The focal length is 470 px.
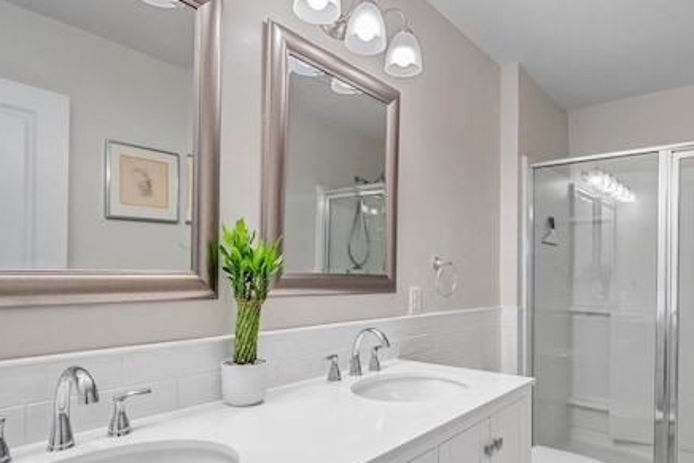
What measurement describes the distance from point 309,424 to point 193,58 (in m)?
0.94

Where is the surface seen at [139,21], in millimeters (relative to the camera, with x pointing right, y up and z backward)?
(-479, 483, -1180)

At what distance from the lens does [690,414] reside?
7.21ft

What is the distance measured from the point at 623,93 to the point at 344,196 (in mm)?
2441

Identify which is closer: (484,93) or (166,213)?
(166,213)

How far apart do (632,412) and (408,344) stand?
1.46 meters

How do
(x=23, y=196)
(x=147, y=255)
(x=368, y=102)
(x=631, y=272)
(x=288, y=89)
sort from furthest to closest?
(x=631, y=272)
(x=368, y=102)
(x=288, y=89)
(x=147, y=255)
(x=23, y=196)

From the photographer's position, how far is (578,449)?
8.29ft

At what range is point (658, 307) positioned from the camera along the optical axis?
2.27 metres

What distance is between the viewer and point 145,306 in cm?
111

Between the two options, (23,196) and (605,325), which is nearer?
(23,196)

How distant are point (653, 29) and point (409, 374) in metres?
2.09

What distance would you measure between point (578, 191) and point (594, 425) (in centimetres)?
133

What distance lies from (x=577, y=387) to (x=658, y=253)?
867 millimetres

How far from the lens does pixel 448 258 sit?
7.07 feet

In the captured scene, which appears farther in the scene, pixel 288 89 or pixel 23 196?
pixel 288 89

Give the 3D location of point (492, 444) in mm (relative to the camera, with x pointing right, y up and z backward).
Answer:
(398, -582, -1211)

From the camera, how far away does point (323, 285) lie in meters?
1.54

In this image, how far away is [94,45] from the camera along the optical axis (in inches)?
43.4

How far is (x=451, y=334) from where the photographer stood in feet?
6.88

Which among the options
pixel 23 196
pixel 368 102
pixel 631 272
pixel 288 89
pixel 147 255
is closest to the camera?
pixel 23 196

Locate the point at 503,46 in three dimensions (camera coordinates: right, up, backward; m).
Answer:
(0.83, 0.96, -2.52)

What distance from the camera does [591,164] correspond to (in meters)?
2.58
